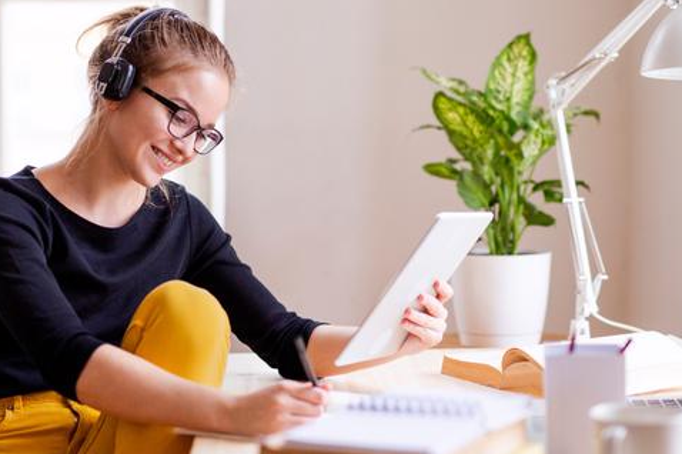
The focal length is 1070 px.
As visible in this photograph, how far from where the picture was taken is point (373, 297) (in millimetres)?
2528

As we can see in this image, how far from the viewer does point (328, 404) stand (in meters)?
1.04

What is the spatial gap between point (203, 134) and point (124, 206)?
0.19 meters

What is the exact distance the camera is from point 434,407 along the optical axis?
90cm

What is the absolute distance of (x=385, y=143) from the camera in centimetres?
249

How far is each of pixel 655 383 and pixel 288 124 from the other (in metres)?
1.33

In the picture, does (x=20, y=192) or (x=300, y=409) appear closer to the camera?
(x=300, y=409)

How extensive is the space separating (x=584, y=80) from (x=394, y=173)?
33.8 inches

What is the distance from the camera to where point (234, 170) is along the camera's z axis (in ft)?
8.18

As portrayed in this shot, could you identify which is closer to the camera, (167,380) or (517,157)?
(167,380)

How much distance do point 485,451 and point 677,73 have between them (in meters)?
0.82

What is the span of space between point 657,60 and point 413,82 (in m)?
1.19

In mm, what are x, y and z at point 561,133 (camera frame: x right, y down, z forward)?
(355, -151, 1722)

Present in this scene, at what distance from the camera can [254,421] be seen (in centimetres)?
104

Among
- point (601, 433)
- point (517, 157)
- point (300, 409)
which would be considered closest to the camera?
point (601, 433)

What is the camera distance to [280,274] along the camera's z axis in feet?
8.25

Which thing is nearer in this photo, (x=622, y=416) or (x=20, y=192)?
(x=622, y=416)

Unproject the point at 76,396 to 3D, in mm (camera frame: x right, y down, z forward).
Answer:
(-292, 186, 1187)

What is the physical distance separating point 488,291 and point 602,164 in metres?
0.66

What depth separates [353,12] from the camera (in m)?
2.47

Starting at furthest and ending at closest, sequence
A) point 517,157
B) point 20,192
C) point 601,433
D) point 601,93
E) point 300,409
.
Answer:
point 601,93 > point 517,157 > point 20,192 > point 300,409 > point 601,433

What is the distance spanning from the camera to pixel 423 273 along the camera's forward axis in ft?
4.29

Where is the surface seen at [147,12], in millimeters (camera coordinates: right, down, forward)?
(-276, -307, 1519)
